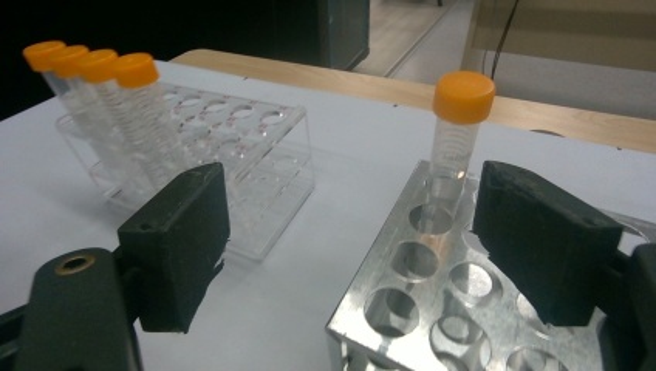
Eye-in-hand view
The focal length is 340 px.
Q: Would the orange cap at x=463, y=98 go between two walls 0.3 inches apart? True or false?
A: False
